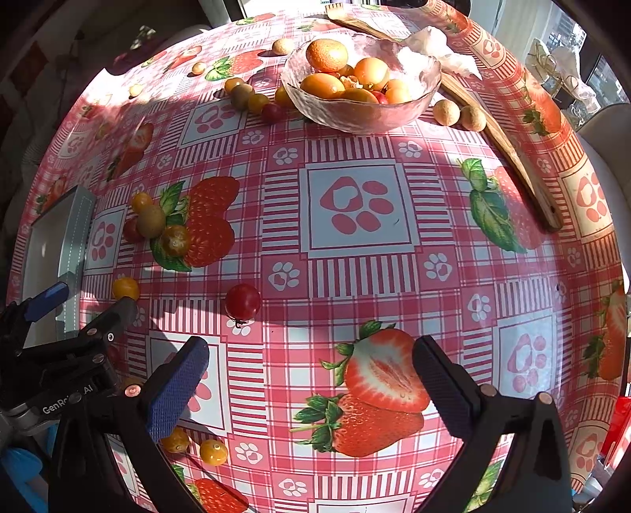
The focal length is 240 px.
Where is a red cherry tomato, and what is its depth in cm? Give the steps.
Location: (242, 301)
Endpoints: (243, 283), (243, 321)
Apparent size = 321 − 283 = 38 px
True size ≈ 2.2 cm
Distance from the camera = focal length × true size / apparent size = 240 × 2.2 / 38 = 13.9 cm
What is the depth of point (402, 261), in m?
0.14
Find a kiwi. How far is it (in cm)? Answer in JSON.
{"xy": [240, 95], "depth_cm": 17.8}
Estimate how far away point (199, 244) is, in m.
0.17
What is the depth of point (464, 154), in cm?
15.5
